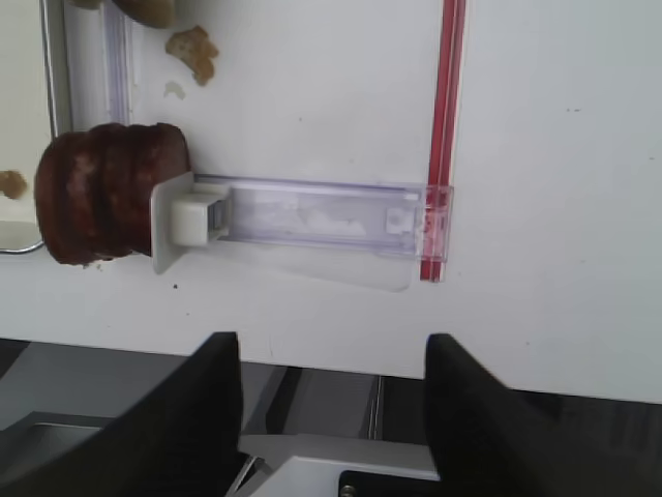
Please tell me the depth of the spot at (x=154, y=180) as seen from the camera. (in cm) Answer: About 20.9 centimetres from the camera.
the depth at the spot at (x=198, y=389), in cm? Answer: It's about 9.0 centimetres away.
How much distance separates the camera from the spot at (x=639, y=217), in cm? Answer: That's 24.4 centimetres.
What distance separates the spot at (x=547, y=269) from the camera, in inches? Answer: The depth is 10.0 inches.
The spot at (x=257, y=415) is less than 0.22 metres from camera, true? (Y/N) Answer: N.
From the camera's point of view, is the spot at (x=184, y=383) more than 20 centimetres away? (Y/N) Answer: N.
